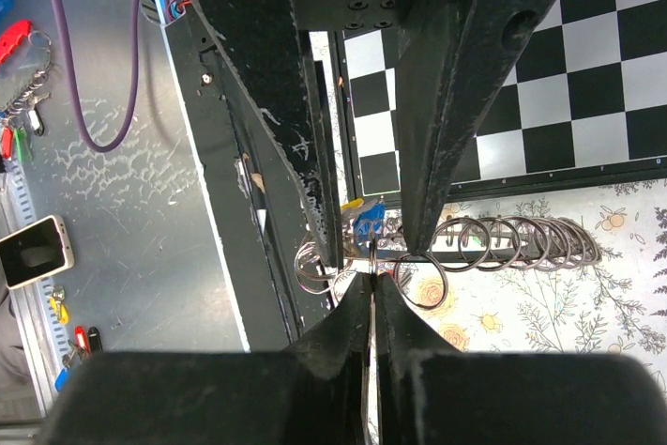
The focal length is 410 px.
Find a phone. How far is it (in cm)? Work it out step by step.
Position in the image: (37, 255)
Opposite edges: (25, 228), (43, 276)
Size in pixels = √((43 − 25)² + (276 − 228)²) = 51 px
Actual size ≈ 7.8 cm
Distance = focal length × actual size / size in pixels = 410 × 7.8 / 51 = 62.7 cm
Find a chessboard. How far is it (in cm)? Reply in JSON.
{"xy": [630, 102], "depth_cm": 28.8}
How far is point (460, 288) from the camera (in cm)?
37.1
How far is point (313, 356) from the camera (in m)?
0.074
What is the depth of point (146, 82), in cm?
48.8
